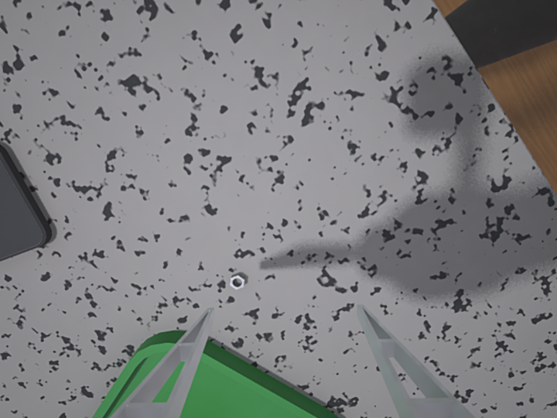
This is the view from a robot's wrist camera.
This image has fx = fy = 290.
Where along the depth axis is the nut @ (235, 284), counting from the camera?
1) 36 cm
2) 7 cm
3) 12 cm
4) 21 cm
4
So is the spot at (54, 385) further from the camera than 10 cm, would you say?
1) Yes
2) No
1
If you measured straight from the nut @ (235, 284) to the spot at (46, 151) with a ruler, what would you get?
1) 3 cm
2) 15 cm
3) 1 cm
4) 7 cm
2
How far into the scene is the spot at (169, 49), counting from the camera?
1) 36 cm
2) 17 cm
3) 25 cm
2
the depth at the spot at (46, 151)?
1) 12 cm
2) 19 cm
3) 8 cm
2
depth from camera for the spot at (408, 12)
1) 9 cm
2) 17 cm
2
depth from camera for the spot at (482, 146)
1) 38 cm
2) 18 cm
2
